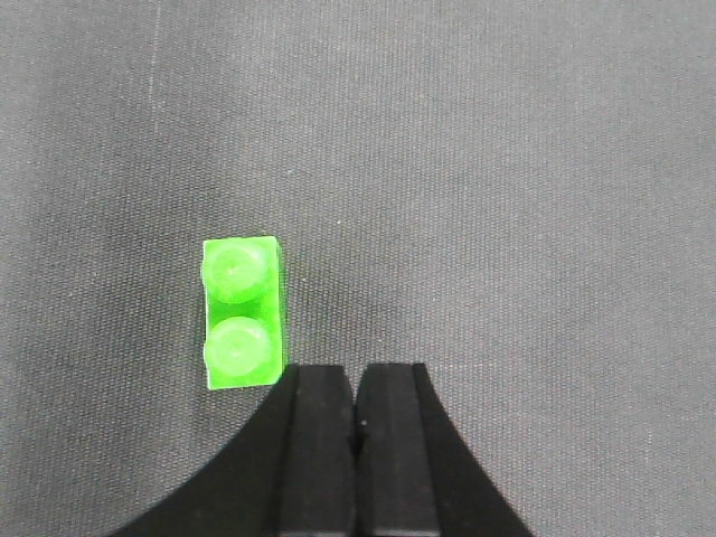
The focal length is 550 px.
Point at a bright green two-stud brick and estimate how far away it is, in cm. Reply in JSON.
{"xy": [243, 314], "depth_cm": 21.4}
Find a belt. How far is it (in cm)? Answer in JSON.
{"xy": [537, 168], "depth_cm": 27.2}
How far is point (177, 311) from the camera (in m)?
0.26
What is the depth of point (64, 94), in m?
0.27
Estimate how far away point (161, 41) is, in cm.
27.2
